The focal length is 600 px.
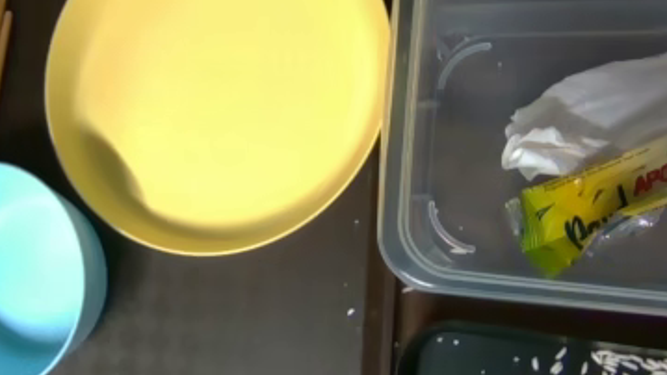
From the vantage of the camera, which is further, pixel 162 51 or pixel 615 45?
pixel 162 51

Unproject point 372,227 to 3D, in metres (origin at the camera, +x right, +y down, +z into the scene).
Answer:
(0.018, 0.021, 0.307)

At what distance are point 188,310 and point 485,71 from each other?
0.631 ft

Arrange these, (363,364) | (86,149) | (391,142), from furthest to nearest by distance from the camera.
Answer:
1. (86,149)
2. (363,364)
3. (391,142)

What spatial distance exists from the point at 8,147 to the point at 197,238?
134mm

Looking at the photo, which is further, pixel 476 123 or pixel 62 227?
pixel 62 227

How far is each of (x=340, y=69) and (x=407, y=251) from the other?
0.447 ft

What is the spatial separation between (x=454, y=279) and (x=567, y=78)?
11.7cm

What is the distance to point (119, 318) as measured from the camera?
12.49 inches

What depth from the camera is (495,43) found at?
30.9cm

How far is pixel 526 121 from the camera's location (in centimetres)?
28.5

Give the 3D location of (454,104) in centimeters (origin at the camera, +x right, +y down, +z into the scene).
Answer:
(5.7, -3.9, 30.8)

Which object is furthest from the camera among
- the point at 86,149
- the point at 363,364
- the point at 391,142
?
the point at 86,149

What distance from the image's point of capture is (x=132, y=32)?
33.5cm

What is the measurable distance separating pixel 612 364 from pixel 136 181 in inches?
9.95

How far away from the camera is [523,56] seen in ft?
1.007

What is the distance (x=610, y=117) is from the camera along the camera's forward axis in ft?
0.898

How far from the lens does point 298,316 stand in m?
0.306

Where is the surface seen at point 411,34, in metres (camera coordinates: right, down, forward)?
(0.026, -0.052, 0.217)

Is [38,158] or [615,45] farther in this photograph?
[38,158]

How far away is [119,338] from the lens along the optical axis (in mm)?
316

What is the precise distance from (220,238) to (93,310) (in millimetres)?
76

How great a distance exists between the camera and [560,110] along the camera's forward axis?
0.280 metres
